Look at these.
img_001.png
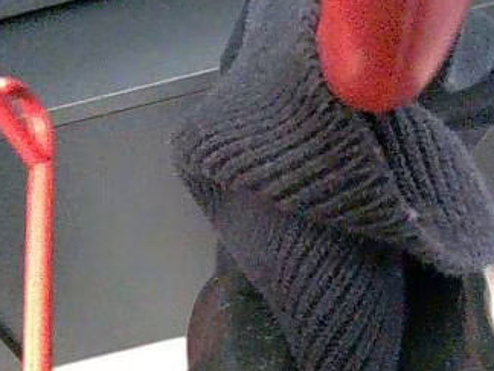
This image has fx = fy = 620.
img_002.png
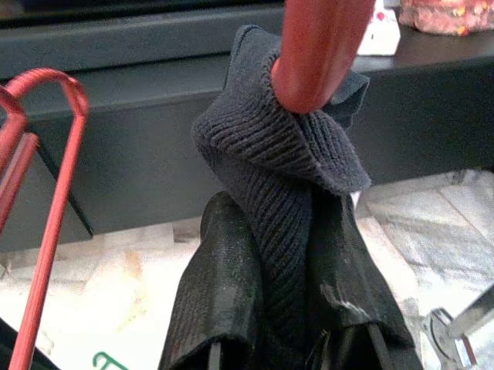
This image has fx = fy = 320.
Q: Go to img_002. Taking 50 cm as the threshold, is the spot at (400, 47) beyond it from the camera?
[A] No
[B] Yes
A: B
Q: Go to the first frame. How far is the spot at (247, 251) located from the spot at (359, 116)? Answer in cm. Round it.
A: 2 cm
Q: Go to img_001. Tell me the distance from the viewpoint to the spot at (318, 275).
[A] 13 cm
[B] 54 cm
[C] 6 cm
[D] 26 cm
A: C
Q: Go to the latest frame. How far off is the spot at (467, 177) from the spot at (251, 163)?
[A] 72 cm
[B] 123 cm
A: B
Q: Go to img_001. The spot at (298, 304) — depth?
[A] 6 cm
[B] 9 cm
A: A
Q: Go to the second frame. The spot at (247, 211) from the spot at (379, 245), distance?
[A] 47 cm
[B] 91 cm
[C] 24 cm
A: B
